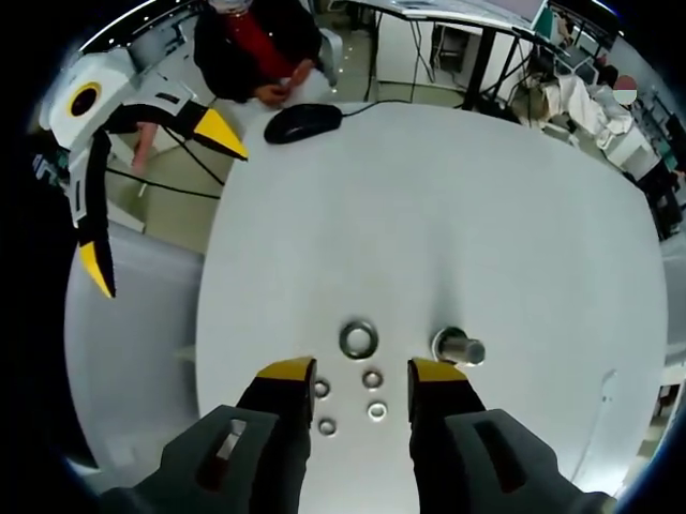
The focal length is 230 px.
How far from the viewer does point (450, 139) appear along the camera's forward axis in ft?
0.835

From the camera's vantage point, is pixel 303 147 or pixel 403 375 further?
pixel 303 147

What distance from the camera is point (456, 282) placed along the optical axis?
204 millimetres

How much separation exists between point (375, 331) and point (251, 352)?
0.125m

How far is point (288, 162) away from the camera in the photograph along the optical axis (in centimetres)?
26.1

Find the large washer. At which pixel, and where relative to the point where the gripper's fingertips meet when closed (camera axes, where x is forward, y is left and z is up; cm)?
(358,339), offset (7.1, -0.2, -0.8)

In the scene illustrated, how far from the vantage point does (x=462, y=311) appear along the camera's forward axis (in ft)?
0.641

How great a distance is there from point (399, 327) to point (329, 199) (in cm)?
14.9

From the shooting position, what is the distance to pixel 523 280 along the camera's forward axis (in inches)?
7.76

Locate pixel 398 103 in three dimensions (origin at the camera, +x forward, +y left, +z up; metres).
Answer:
(0.281, -0.071, 0.242)

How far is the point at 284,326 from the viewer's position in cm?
20.5

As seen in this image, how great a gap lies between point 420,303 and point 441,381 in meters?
0.128

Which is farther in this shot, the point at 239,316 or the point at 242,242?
the point at 242,242

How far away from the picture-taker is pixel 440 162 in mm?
244

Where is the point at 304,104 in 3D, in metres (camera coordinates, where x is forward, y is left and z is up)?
(0.257, 0.065, 0.219)

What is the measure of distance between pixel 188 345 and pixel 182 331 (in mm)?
18

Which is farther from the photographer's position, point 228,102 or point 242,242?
point 228,102

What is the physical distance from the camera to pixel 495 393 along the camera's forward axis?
0.548ft

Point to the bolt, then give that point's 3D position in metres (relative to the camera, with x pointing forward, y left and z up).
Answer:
(459, 346), at (0.138, -0.074, -0.058)
